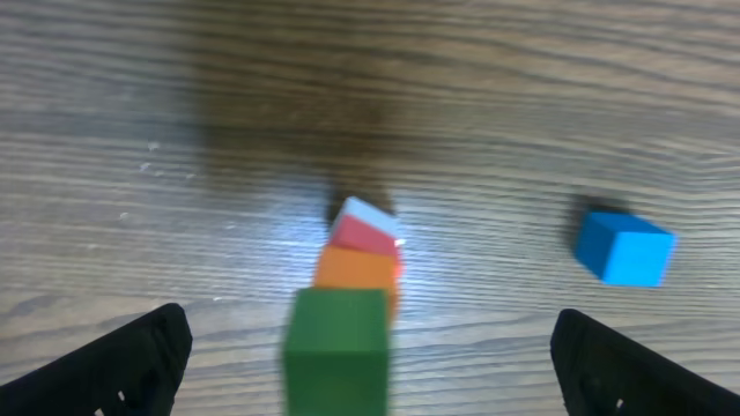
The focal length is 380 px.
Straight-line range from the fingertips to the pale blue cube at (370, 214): 76 millimetres.
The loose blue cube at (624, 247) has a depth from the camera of 162 millimetres.
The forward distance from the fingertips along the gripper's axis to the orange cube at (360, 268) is 24 millimetres.
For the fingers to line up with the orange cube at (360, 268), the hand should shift 5 millimetres to the left.
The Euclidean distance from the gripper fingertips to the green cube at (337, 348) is 15 millimetres.
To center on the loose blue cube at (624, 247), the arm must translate right.
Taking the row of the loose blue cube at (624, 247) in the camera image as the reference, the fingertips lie below it.
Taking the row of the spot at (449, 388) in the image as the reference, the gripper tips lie above it.
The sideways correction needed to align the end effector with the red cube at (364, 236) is 6 millimetres to the left.
